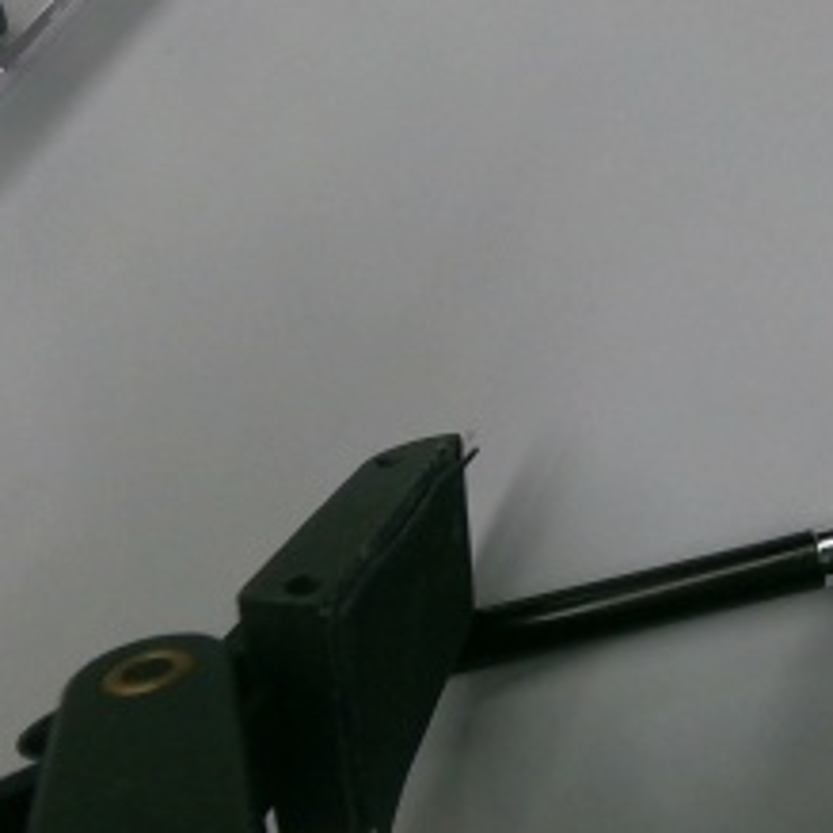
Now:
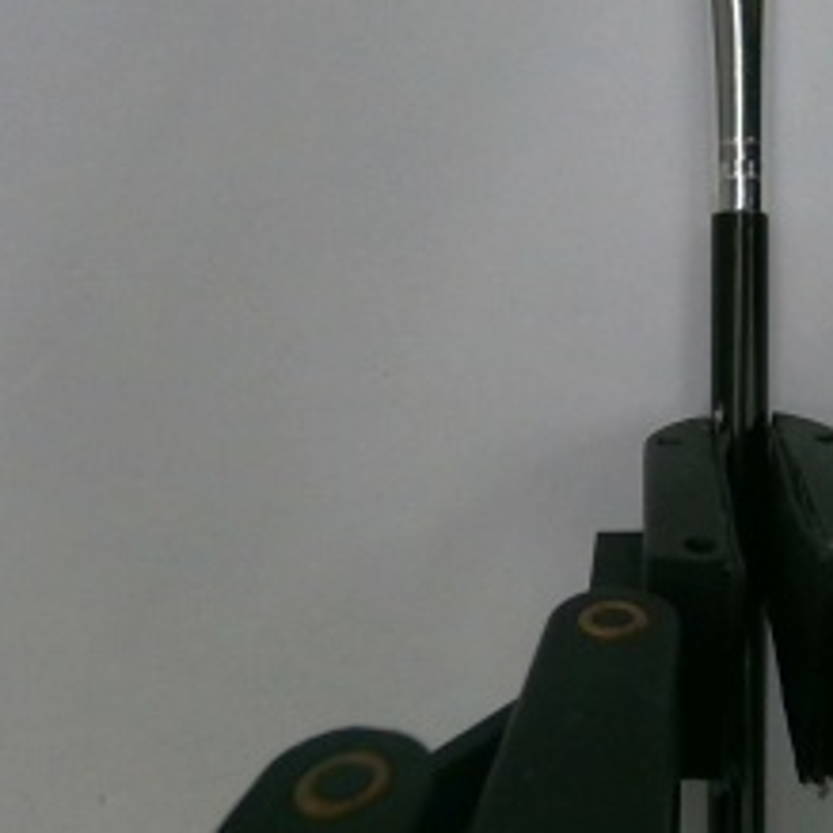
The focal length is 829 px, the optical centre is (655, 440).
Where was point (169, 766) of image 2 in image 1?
out of view
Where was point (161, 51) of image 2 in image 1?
[330, 374]
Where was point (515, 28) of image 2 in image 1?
[661, 340]
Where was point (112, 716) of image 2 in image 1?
out of view
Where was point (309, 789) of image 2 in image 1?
on the gripper
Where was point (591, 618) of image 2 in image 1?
on the gripper
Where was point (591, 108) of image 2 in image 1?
[737, 406]
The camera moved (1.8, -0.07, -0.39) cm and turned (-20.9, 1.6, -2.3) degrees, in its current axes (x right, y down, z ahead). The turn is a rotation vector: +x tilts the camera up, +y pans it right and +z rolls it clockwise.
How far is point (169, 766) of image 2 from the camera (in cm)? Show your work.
Same point in image 1: out of view, so can't triangulate
Depth ≈ 11.4 cm
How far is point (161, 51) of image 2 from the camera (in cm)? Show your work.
Same point in image 1: (330, 374)
Lens distortion: small
Without the rotation = (330, 374) rotated by (20.9, -1.6, 2.3) degrees = (276, 27)
Shift in x = 276 − 161 = 115 px
Pixels from centre = 276 − 655 = -379 px
Depth = (focal length × move right − pixels from centre × move ahead) ÷ shift = (829 × 1.8 − (-379) × (-0.39)) ÷ 115 = (1492.2 − 147.81) ÷ 115 = 1344.39 ÷ 115 = 11.7 cm
